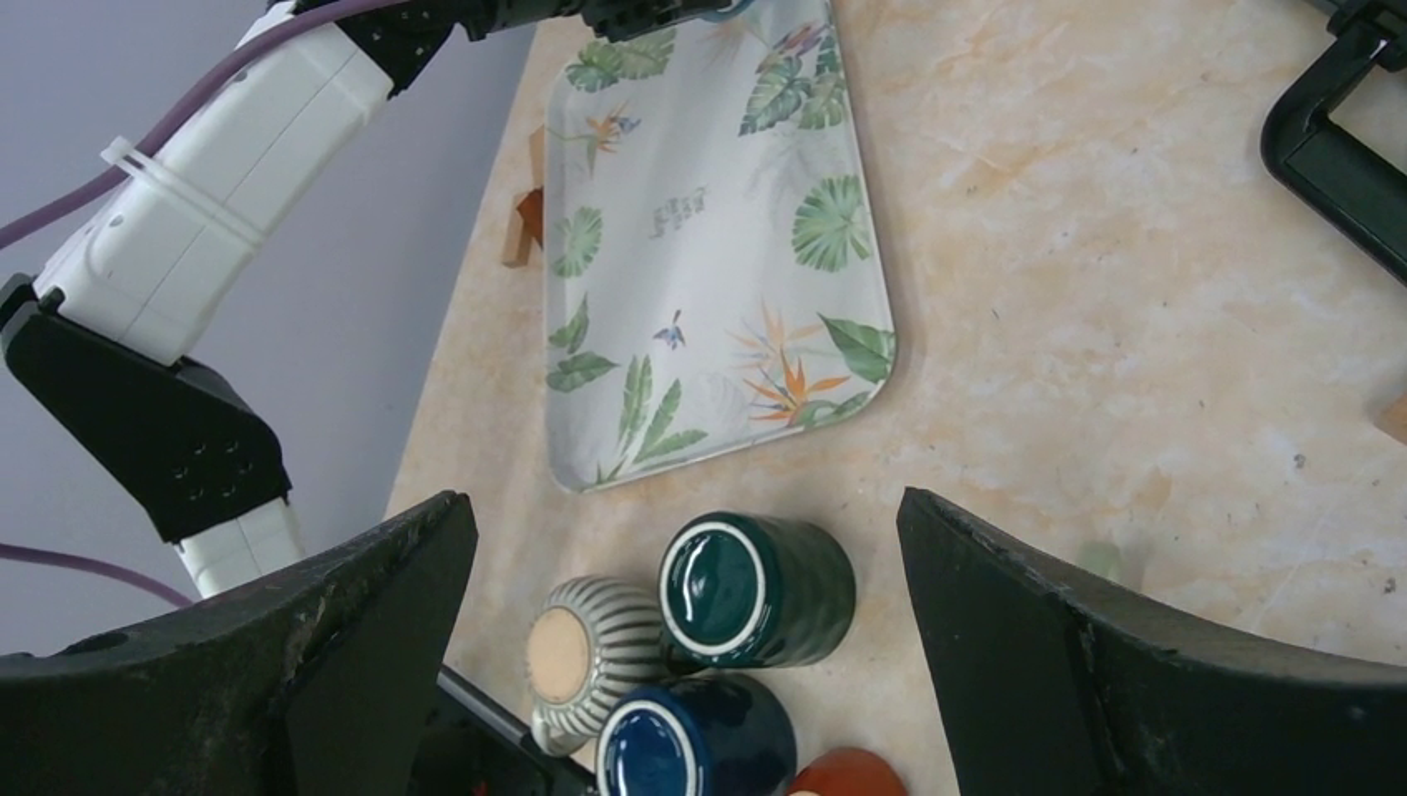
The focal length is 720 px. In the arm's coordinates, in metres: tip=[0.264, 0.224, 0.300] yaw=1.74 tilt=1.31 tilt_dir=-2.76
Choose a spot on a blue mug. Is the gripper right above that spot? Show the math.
Blue mug: pixel (696, 737)
Where the gripper would land: (1032, 608)
Gap right in the image ~ -0.155 m
Gap up in the image ~ -0.062 m
Image right, in the arm's axes = (cos(yaw), sin(yaw)) = (cos(1.74), sin(1.74)) = (-0.168, 0.986)
Image up, in the arm's axes = (-sin(yaw), cos(yaw)) = (-0.986, -0.168)
Move = gap right * image right + gap up * image up = -0.155 * (-0.168, 0.986) + (-0.062) * (-0.986, -0.168) = (0.087, -0.142) m
Target = tip + move = (0.264, 0.224) + (0.087, -0.142) = (0.351, 0.082) m
Length of the move = sqrt(0.087**2 + (-0.142)**2) = 0.167 m
Lined up (within 0.02 m)? 0.167 >= 0.02, so no
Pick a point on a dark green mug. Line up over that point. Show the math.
Dark green mug: pixel (754, 571)
Where the gripper would land: (1032, 608)
Gap right in the image ~ -0.113 m
Gap up in the image ~ 0.018 m
Image right, in the arm's axes = (cos(yaw), sin(yaw)) = (cos(1.74), sin(1.74)) = (-0.168, 0.986)
Image up, in the arm's axes = (-sin(yaw), cos(yaw)) = (-0.986, -0.168)
Move = gap right * image right + gap up * image up = -0.113 * (-0.168, 0.986) + 0.018 * (-0.986, -0.168) = (0.001, -0.114) m
Target = tip + move = (0.264, 0.224) + (0.001, -0.114) = (0.265, 0.110) m
Length of the move = sqrt(0.001**2 + (-0.114)**2) = 0.114 m
Already lined up (within 0.02 m)? 0.114 >= 0.02, so no
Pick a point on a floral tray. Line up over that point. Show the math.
Floral tray: pixel (720, 322)
Where the gripper would land: (1032, 608)
Gap right in the image ~ -0.181 m
Gap up in the image ~ 0.211 m
Image right, in the arm's axes = (cos(yaw), sin(yaw)) = (cos(1.74), sin(1.74)) = (-0.168, 0.986)
Image up, in the arm's axes = (-sin(yaw), cos(yaw)) = (-0.986, -0.168)
Move = gap right * image right + gap up * image up = -0.181 * (-0.168, 0.986) + 0.211 * (-0.986, -0.168) = (-0.178, -0.214) m
Target = tip + move = (0.264, 0.224) + (-0.178, -0.214) = (0.086, 0.010) m
Length of the move = sqrt((-0.178)**2 + (-0.214)**2) = 0.278 m
Already lined up (within 0.02 m)? 0.278 >= 0.02, so no
